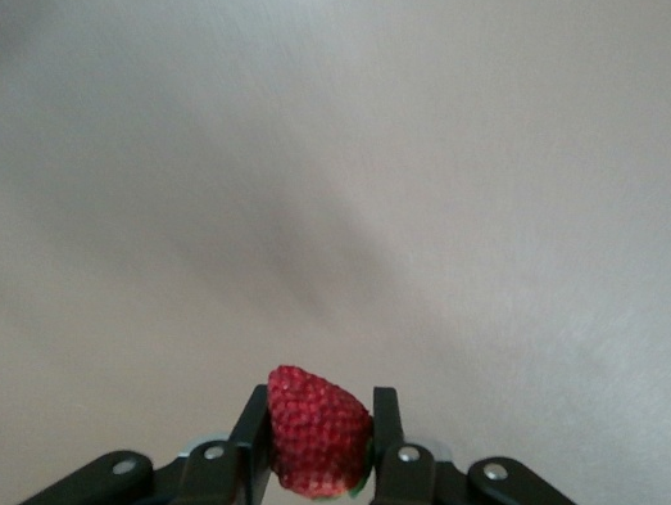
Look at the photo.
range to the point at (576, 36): 20.3 centimetres
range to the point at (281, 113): 22.2 centimetres
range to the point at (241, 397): 24.1 centimetres
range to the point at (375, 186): 22.1 centimetres
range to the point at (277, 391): 14.1 centimetres
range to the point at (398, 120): 21.6 centimetres
